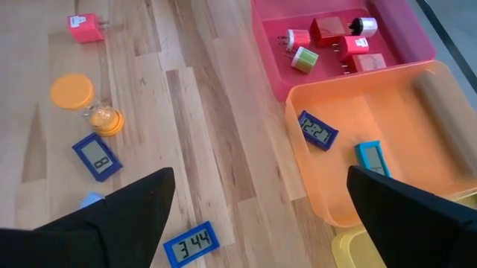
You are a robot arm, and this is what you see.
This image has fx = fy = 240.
Getting the TCP in line with the blue clock at (191, 244) takes 7.4 centimeters left and 18.0 centimeters down.
